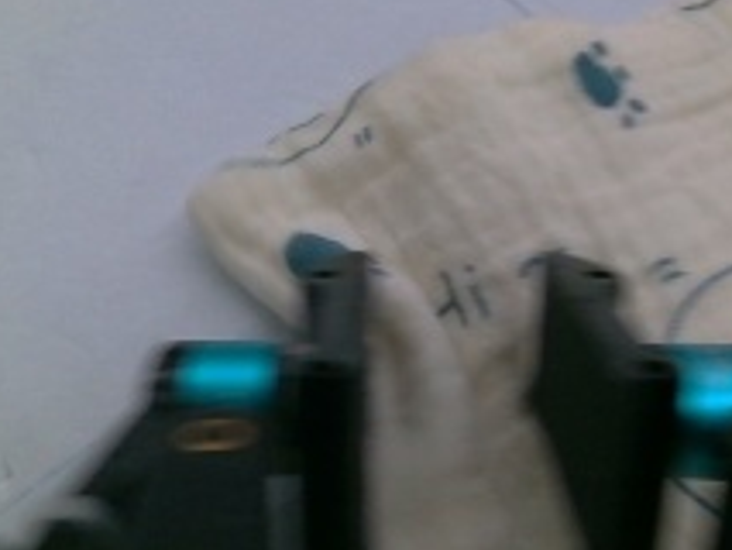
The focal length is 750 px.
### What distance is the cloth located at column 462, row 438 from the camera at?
about 90 millimetres

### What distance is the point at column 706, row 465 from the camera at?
about 72 millimetres

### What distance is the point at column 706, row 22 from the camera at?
about 148 millimetres

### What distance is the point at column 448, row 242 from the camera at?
about 101 millimetres

